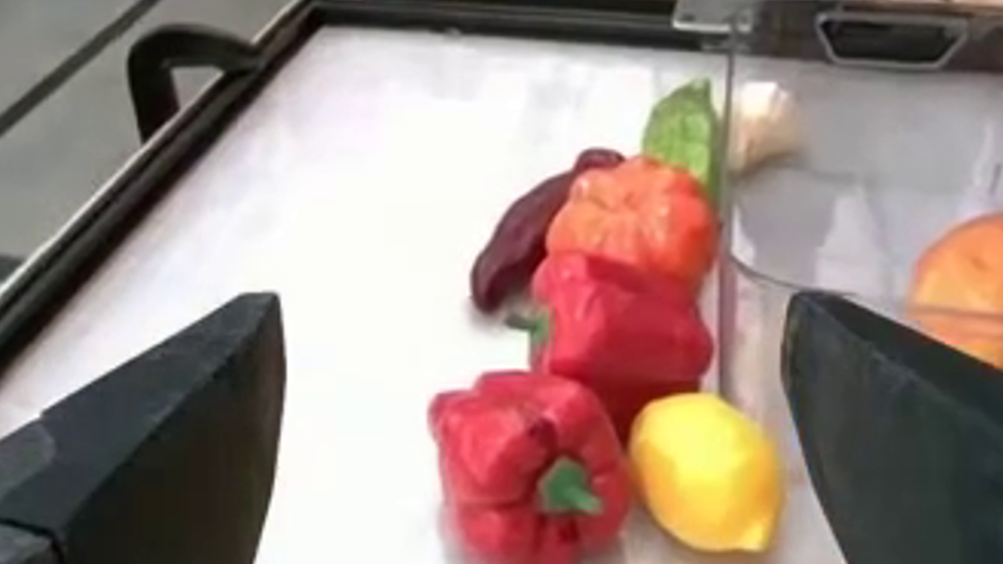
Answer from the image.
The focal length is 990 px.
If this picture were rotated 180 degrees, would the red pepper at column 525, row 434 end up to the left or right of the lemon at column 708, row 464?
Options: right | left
right
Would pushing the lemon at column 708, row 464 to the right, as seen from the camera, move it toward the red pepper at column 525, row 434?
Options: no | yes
no
